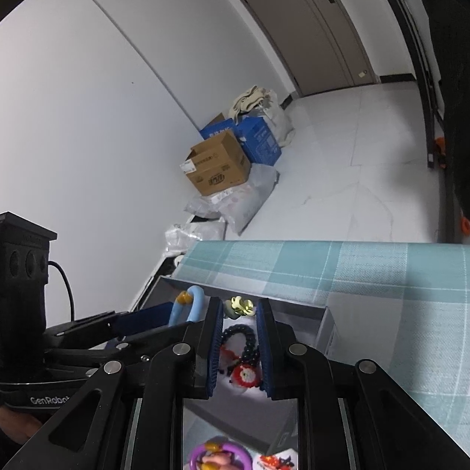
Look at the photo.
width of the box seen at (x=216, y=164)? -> ~29.2 cm
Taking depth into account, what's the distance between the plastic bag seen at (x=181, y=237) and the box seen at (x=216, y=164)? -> ~37.2 cm
